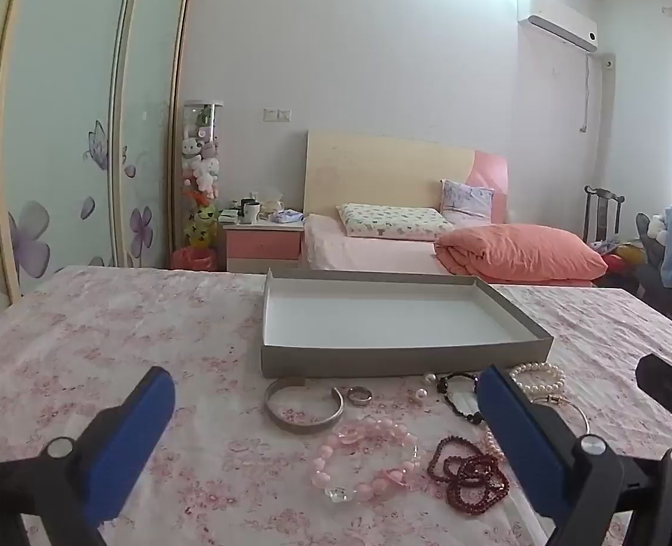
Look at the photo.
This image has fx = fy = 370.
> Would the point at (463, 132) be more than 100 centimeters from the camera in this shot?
Yes
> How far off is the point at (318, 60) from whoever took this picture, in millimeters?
2073 millimeters
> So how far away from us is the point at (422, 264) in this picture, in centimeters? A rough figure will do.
166 centimeters
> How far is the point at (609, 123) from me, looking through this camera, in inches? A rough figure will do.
93 inches
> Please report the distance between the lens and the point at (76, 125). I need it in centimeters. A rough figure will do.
98 centimeters
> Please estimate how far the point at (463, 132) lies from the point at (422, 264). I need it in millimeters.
1294 millimeters
